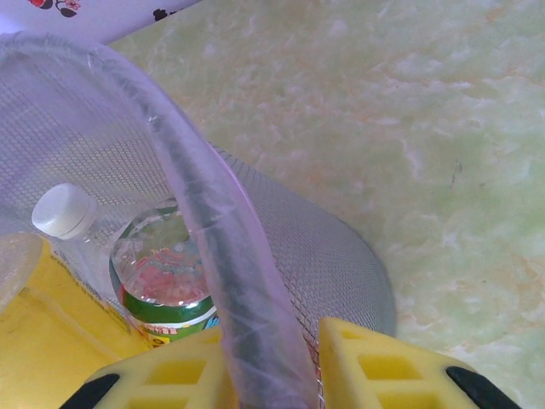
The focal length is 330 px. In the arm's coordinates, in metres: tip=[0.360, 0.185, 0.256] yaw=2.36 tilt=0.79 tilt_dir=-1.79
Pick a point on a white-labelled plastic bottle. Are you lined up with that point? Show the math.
White-labelled plastic bottle: pixel (65, 213)
Where the gripper would land if it went straight down: (407, 292)
Offset right in the picture ≈ -0.150 m
Offset up in the picture ≈ 0.054 m
Picture right, in the arm's axes = (cos(yaw), sin(yaw)) = (cos(2.36), sin(2.36)) = (-0.710, 0.704)
Picture up, in the arm's axes = (-sin(yaw), cos(yaw)) = (-0.704, -0.710)
Move = offset right × picture right + offset up × picture up = -0.150 × (-0.710, 0.704) + 0.054 × (-0.704, -0.710) = (0.068, -0.144) m
Goal = tip + move = (0.360, 0.185) + (0.068, -0.144) = (0.428, 0.041) m
Length of the move = √(0.068² + (-0.144)²) = 0.159 m
Lined up (within 0.02 m)? 0.159 ≥ 0.02, so no
